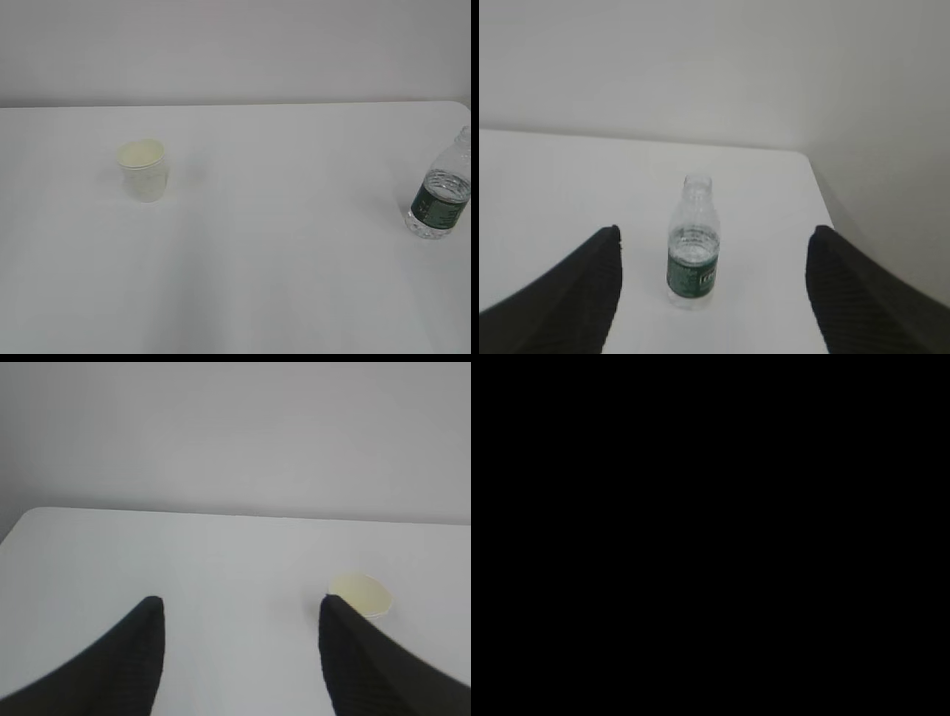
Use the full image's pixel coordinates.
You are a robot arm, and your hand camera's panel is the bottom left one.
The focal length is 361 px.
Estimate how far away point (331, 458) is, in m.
0.649
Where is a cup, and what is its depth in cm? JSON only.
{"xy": [360, 595], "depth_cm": 47.1}
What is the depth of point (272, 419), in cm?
60.7
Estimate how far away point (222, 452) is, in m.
0.651
